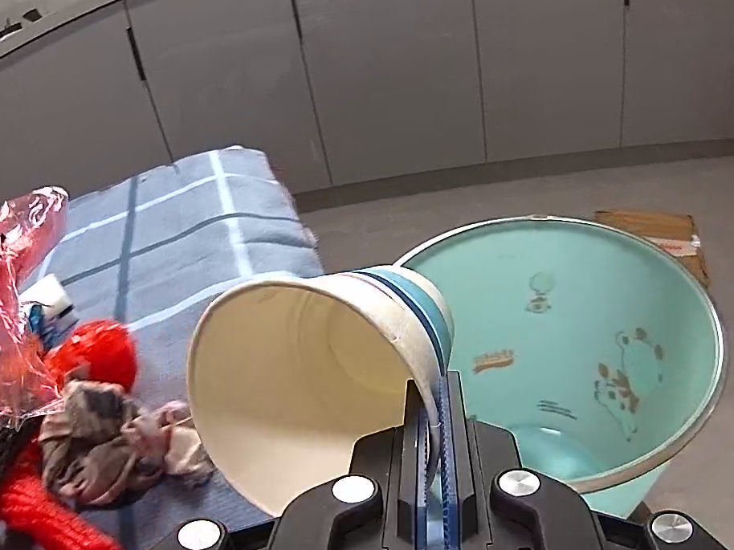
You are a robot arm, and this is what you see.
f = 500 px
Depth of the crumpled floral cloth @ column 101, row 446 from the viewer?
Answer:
19.5 cm
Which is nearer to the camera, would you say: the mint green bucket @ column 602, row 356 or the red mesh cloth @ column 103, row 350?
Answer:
the red mesh cloth
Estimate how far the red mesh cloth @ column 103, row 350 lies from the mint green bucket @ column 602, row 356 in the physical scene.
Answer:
36.1 cm
